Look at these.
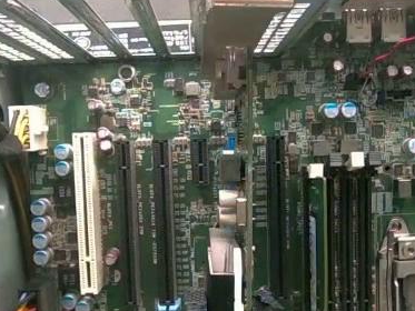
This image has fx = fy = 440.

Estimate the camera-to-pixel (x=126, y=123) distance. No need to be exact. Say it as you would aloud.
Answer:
twenty-four centimetres
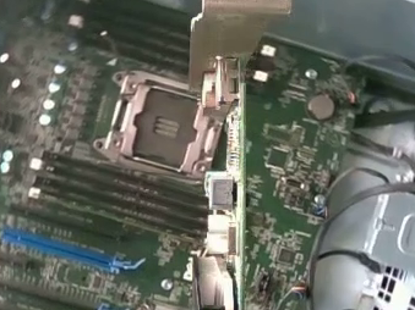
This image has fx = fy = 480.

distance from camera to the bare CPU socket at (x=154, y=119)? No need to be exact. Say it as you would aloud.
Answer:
thirty-eight centimetres
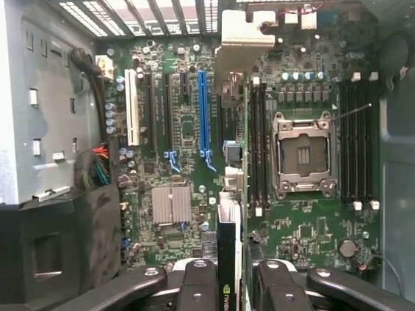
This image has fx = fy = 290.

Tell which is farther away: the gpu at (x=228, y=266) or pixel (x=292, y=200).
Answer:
pixel (x=292, y=200)
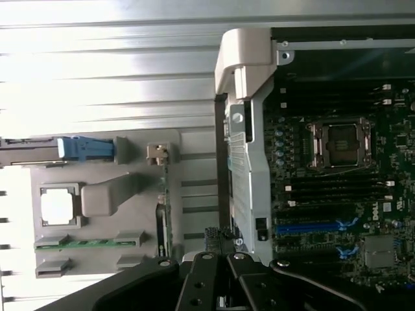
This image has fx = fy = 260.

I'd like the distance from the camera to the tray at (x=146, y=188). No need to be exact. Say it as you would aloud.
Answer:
thirty-seven centimetres
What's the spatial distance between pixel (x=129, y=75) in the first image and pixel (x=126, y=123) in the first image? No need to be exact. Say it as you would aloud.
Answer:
three centimetres
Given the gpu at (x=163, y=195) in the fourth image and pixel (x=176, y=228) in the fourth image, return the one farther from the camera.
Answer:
pixel (x=176, y=228) in the fourth image
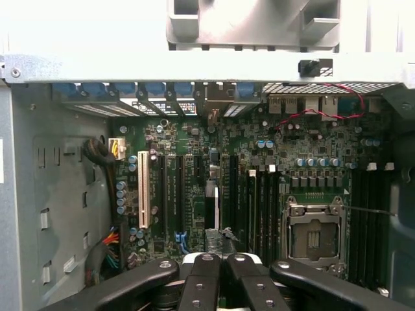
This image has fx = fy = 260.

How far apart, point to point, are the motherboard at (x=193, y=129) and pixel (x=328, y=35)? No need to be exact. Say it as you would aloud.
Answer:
twenty centimetres
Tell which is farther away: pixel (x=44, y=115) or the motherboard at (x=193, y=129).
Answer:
the motherboard at (x=193, y=129)
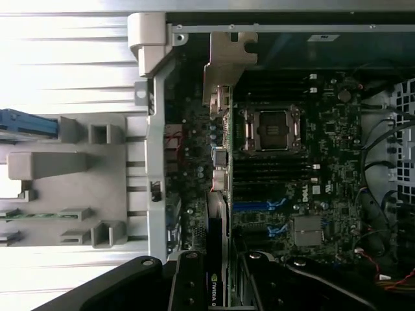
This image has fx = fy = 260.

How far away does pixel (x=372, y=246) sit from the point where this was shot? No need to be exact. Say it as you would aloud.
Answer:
forty centimetres
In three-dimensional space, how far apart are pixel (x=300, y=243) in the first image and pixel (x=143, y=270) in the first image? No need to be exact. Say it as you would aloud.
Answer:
nine centimetres
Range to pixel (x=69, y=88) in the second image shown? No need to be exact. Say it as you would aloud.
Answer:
thirty-eight centimetres
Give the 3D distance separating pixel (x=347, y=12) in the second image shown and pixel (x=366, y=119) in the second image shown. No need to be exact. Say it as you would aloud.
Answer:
thirteen centimetres
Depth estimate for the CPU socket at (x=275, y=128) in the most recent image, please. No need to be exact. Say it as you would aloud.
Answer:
thirty-nine centimetres
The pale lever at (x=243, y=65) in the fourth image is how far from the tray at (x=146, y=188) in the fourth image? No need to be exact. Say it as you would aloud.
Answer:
twenty-three centimetres
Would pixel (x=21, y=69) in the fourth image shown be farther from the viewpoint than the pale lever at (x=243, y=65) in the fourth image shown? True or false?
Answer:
true
